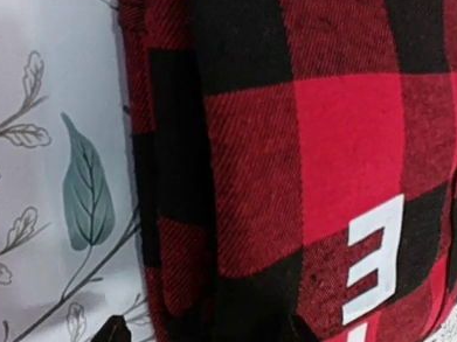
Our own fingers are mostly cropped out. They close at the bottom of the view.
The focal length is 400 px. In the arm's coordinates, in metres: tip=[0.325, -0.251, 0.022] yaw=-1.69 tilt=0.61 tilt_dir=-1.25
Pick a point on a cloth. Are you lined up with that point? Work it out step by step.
Cloth: pixel (323, 16)
Going straight down, the gripper lands at: (205, 332)
Error right in the image ≈ 0.027 m
Error up in the image ≈ 0.078 m
Image right, in the arm's axes = (cos(yaw), sin(yaw)) = (cos(-1.69), sin(-1.69)) = (-0.119, -0.993)
Image up, in the arm's axes = (-sin(yaw), cos(yaw)) = (0.993, -0.119)
Move = error right × image right + error up × image up = 0.027 × (-0.119, -0.993) + 0.078 × (0.993, -0.119) = (0.074, -0.036) m
New position = tip + move = (0.325, -0.251) + (0.074, -0.036) = (0.399, -0.287) m
Distance to move = √(0.074² + (-0.036)²) = 0.082 m
Lined up (within 0.02 m)? 0.082 ≥ 0.02, so no
